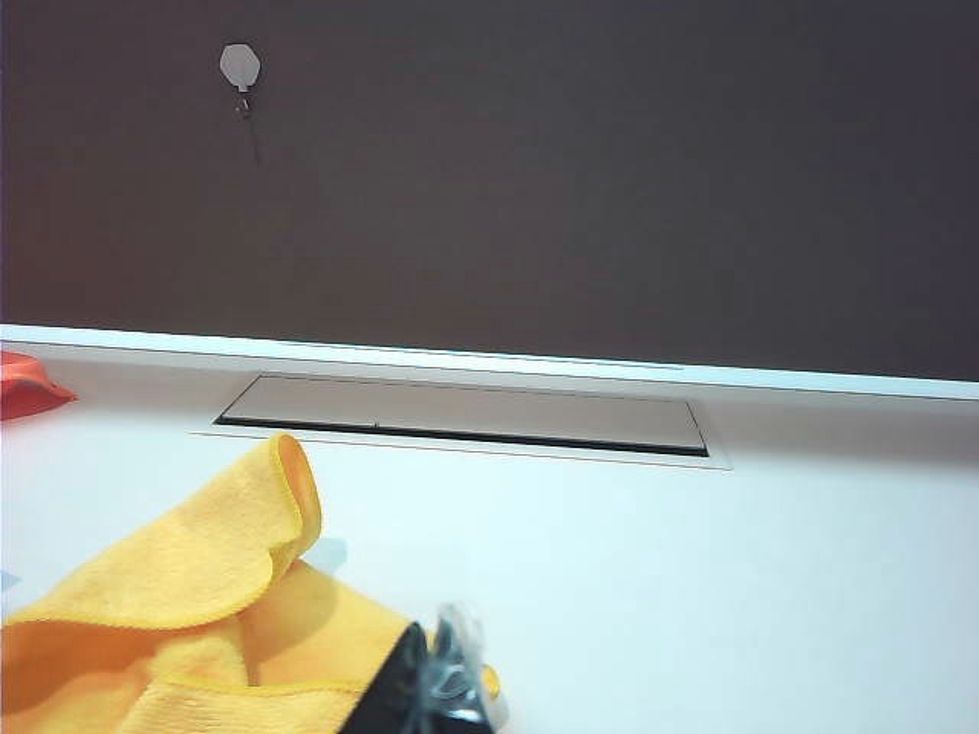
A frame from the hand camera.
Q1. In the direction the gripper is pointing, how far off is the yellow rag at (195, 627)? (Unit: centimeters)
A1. 12.7 cm.

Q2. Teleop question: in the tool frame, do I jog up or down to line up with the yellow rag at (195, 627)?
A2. Down.

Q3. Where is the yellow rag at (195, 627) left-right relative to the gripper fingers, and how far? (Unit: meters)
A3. Left by 0.120 m.

